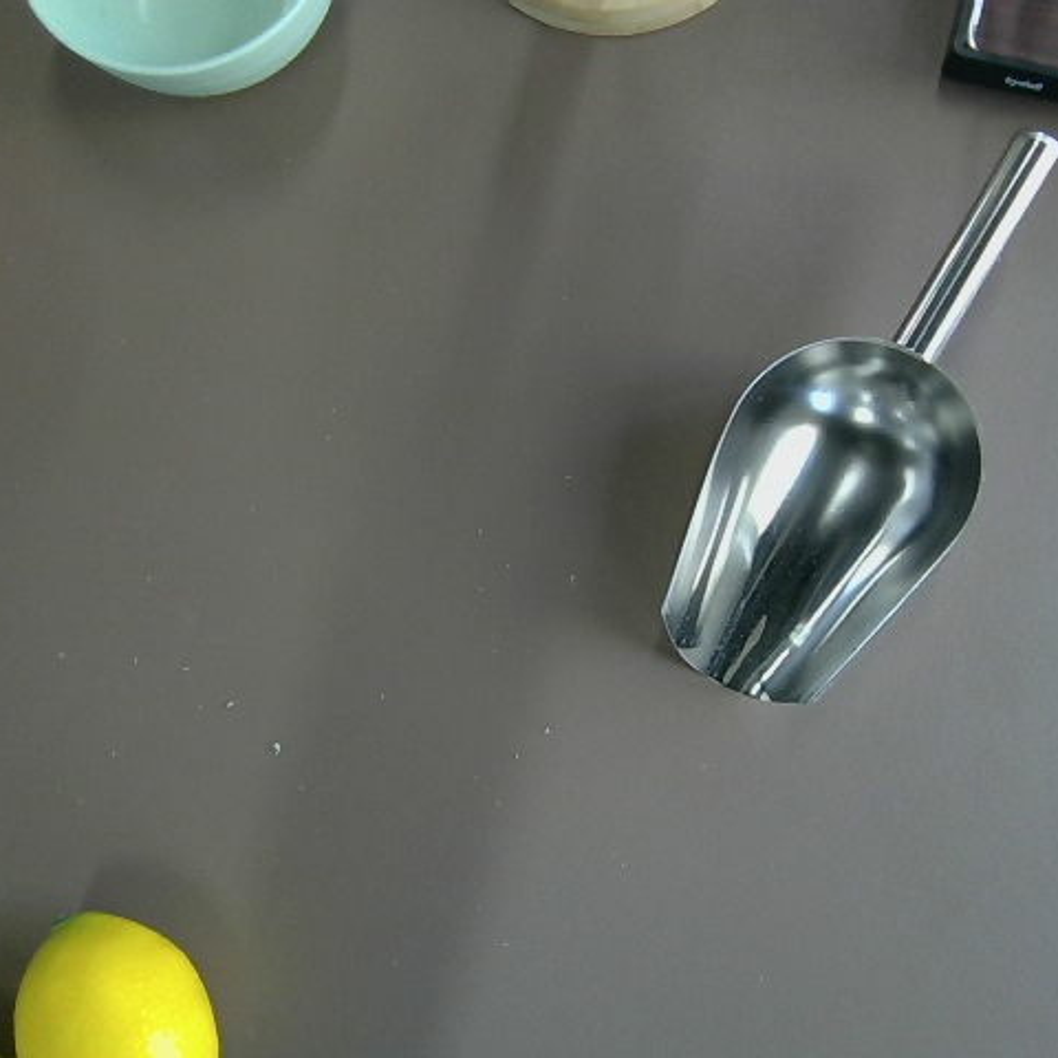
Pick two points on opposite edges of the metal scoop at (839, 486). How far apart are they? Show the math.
Real size ≈ 23.7 cm
Endpoints: (738, 689), (1014, 137)
Size in pixels = √((1014 − 738)² + (689 − 137)²) = 617 px
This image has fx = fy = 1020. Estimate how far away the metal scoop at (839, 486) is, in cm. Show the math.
Distance = focal length × real size / size in pixels = 1020 × 23.7 / 617 = 39.2 cm
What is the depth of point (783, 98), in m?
0.448
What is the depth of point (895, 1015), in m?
0.407
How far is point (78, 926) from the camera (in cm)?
39.0
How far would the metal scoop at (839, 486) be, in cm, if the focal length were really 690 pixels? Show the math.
Distance = focal length × real size / size in pixels = 690 × 23.7 / 617 = 26.5 cm
